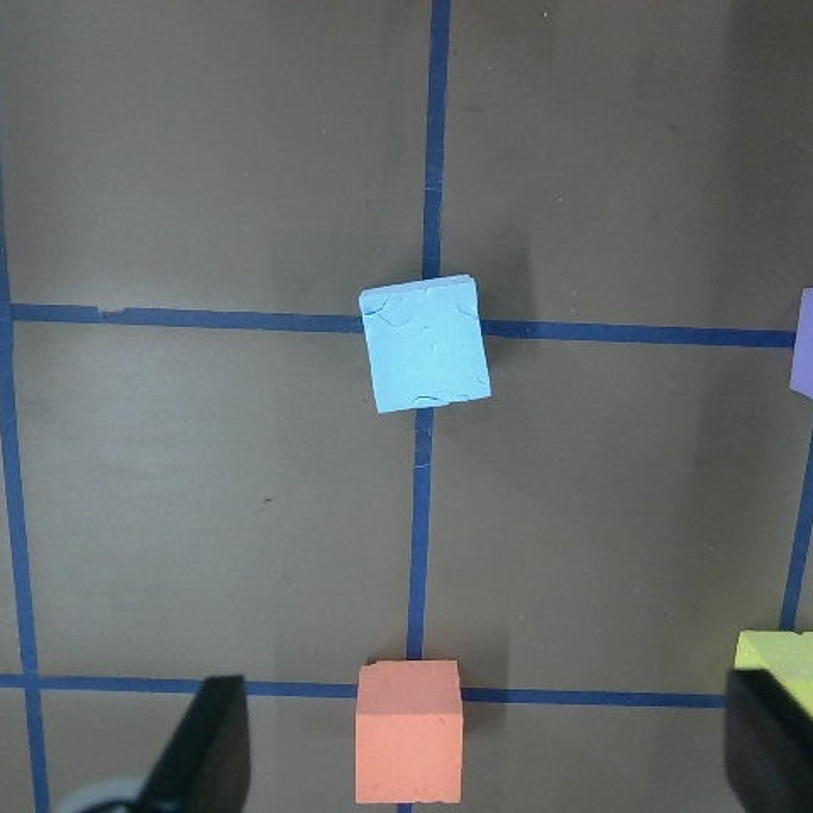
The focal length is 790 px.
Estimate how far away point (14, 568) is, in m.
0.490
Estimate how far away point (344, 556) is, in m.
0.491
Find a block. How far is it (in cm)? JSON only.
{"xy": [410, 729], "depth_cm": 45.0}
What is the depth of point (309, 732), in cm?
51.9
